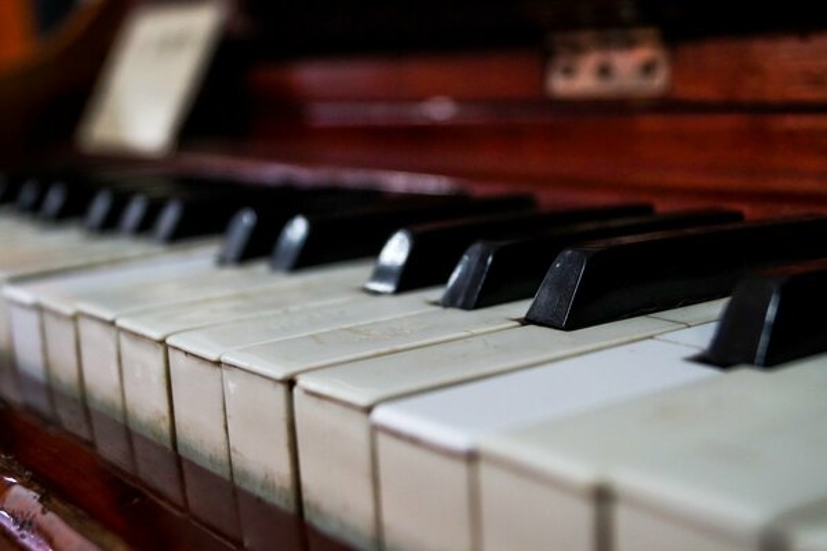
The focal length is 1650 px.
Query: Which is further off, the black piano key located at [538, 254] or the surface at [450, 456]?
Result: black piano key located at [538, 254]
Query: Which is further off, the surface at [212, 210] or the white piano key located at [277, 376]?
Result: surface at [212, 210]
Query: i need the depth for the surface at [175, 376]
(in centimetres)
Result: 32.8
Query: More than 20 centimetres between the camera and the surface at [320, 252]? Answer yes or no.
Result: Yes
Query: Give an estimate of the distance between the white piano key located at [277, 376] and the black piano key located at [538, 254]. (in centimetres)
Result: 7.8
